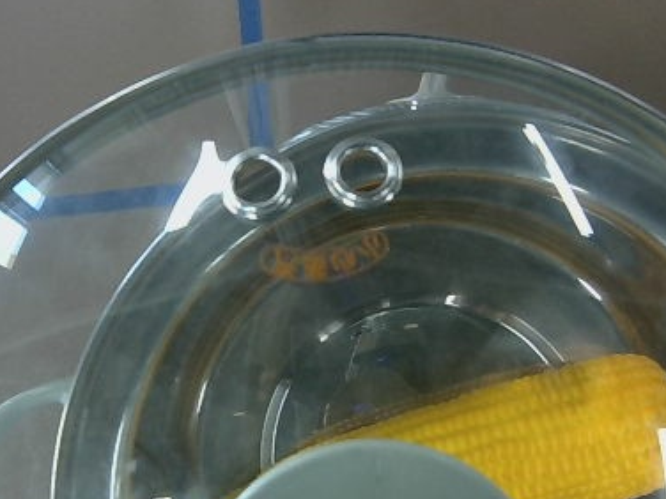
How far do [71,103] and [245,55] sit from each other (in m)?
0.202

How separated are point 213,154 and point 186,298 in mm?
41

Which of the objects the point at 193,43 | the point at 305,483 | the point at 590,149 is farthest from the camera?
the point at 193,43

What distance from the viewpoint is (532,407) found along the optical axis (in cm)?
23.5

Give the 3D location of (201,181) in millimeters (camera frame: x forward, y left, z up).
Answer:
(227, 37, 19)

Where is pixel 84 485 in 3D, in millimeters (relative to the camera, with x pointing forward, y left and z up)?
(226, 70, -66)

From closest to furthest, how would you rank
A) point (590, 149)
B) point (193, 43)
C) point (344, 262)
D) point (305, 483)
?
point (305, 483), point (590, 149), point (344, 262), point (193, 43)

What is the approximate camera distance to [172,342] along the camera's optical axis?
0.233 meters

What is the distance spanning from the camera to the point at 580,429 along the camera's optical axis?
234 millimetres

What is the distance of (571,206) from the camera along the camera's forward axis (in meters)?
0.224

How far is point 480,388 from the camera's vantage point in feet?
0.786

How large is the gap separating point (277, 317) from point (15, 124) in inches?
8.61

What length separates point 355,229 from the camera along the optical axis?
9.19 inches

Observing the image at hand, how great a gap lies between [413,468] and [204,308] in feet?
0.322

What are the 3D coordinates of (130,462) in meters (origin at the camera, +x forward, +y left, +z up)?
(0.229, 0.058, -0.061)

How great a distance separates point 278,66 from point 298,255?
53 millimetres

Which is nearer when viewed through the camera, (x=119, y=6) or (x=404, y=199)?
(x=404, y=199)

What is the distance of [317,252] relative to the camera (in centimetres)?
23.6

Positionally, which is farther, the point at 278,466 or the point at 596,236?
the point at 596,236

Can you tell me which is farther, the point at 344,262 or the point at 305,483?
the point at 344,262

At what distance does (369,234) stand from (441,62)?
0.051 m

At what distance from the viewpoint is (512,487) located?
0.766 ft

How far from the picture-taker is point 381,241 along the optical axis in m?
0.237
